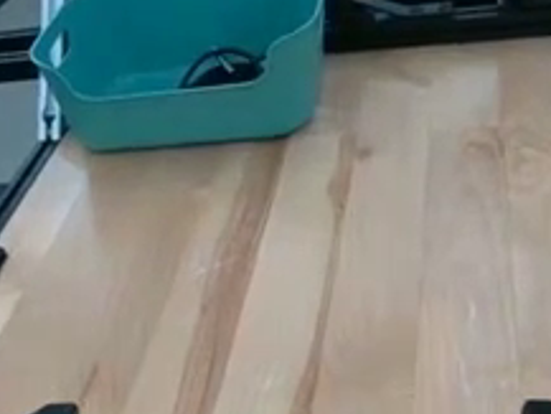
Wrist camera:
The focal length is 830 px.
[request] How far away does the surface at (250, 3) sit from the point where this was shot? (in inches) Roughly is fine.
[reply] 25 in
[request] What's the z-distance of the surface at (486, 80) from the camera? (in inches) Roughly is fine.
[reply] 23 in
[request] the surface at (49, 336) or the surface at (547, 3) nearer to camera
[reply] the surface at (49, 336)
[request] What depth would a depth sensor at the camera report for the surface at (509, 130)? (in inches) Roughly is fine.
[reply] 21 in
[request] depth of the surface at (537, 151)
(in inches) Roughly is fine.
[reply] 20 in
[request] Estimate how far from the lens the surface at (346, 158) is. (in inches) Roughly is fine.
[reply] 21 in
